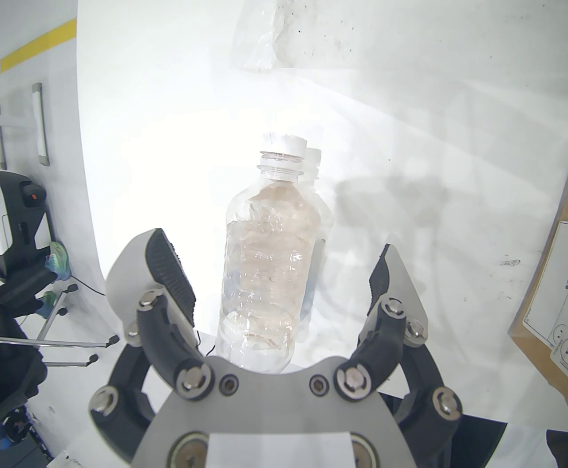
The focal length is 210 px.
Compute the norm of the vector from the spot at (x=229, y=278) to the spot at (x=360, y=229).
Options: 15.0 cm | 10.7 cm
10.7 cm
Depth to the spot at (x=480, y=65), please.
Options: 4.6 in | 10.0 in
4.6 in
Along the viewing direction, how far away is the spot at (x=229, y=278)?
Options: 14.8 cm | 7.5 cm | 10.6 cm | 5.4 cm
14.8 cm
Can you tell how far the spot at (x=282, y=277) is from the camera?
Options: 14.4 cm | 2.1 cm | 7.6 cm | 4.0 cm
14.4 cm
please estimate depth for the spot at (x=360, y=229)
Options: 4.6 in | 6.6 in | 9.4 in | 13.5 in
6.6 in
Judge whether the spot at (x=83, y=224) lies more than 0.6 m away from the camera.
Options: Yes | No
Yes
